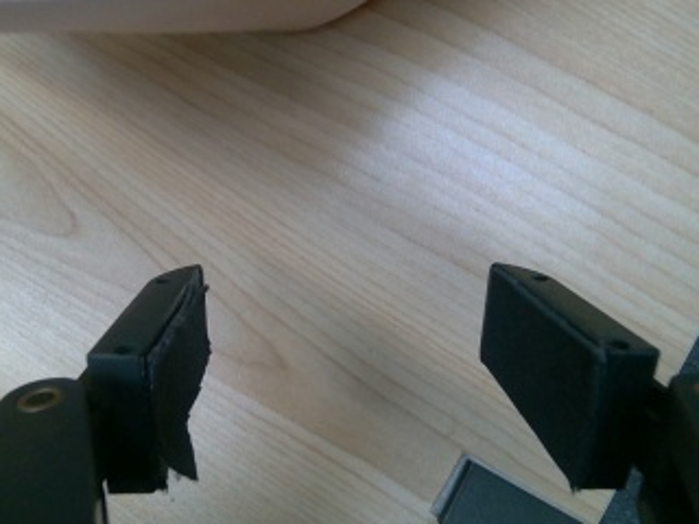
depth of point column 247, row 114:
6.0 inches.
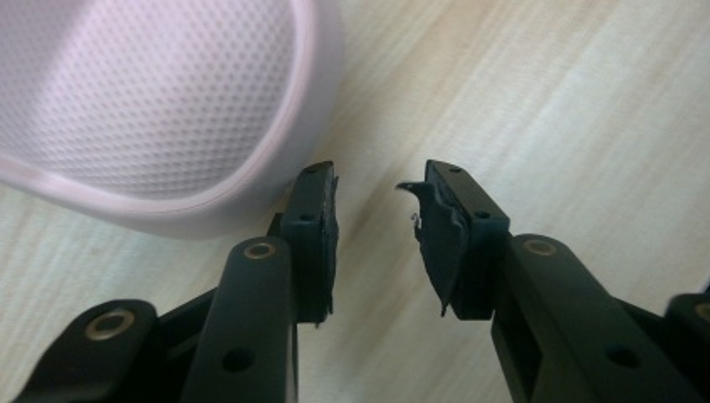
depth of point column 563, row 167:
4.9 inches.
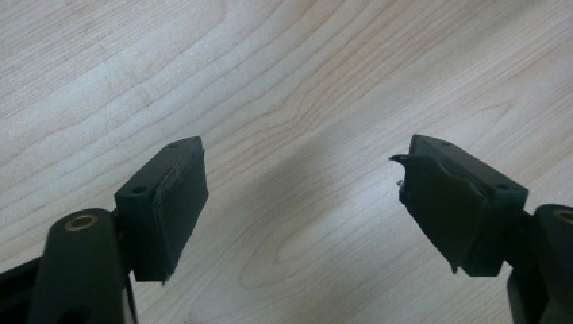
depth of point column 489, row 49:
6.3 inches.
